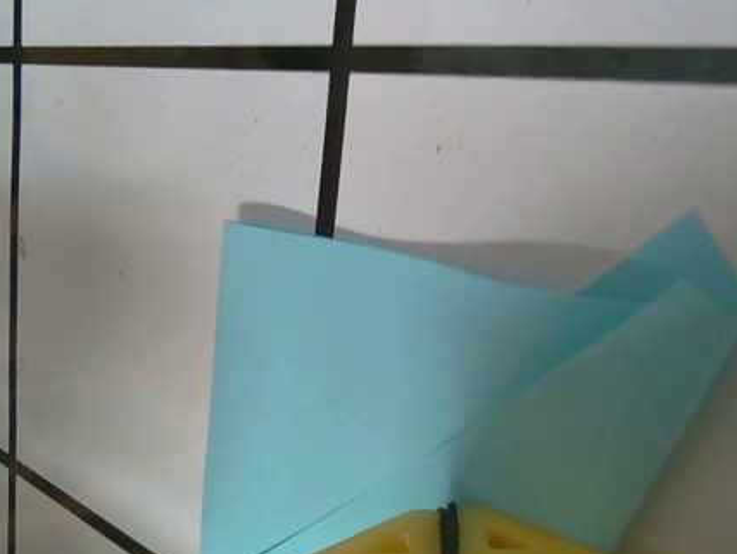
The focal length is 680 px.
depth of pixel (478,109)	8.8 cm
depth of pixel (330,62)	10.4 cm
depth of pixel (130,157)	13.9 cm
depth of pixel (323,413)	10.9 cm
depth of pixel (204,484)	13.0 cm
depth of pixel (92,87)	14.5 cm
